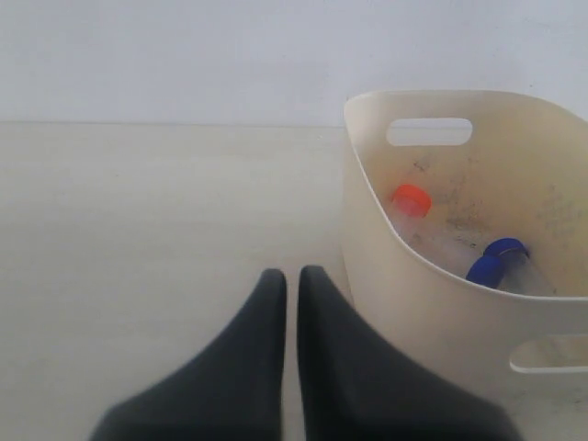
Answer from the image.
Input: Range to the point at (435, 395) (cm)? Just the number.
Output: 6.2
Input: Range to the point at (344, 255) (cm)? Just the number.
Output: 41.6
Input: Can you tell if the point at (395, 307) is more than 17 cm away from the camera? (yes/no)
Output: Yes.
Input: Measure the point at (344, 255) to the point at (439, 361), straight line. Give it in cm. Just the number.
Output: 16.6
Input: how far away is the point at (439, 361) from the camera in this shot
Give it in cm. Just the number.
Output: 25.9
